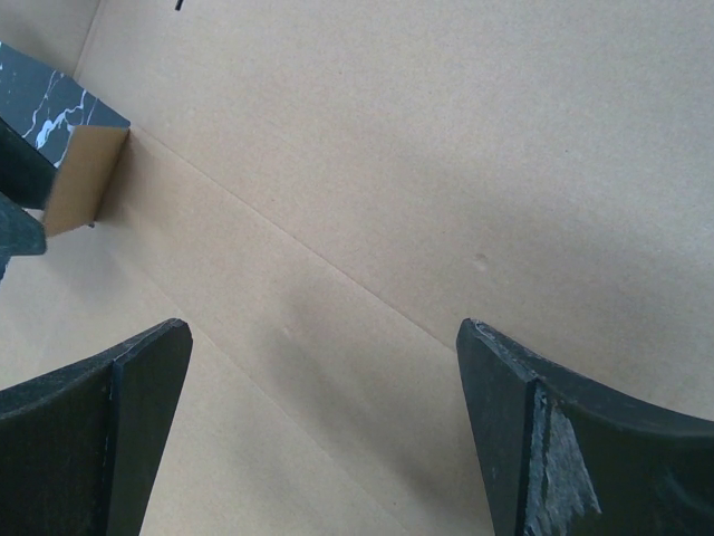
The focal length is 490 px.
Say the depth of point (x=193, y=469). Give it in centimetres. 21.1
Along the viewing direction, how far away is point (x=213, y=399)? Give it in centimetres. 20.7
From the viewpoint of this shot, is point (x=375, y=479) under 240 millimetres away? yes
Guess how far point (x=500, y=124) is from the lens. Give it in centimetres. 15.4
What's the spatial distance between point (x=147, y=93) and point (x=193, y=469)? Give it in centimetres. 18.4
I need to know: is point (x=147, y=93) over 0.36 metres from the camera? no
